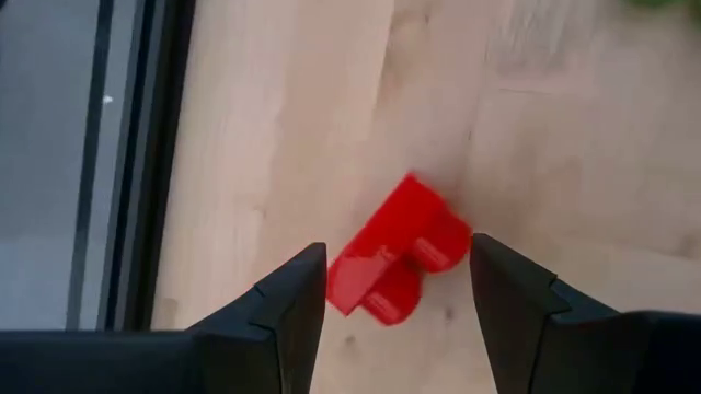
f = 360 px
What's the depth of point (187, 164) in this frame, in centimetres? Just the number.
17.6
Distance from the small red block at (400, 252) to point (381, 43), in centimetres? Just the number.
8.6
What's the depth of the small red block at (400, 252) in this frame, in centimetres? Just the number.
12.4
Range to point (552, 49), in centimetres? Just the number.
13.0
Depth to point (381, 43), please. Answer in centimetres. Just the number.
14.7
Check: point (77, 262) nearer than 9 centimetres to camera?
Nope.
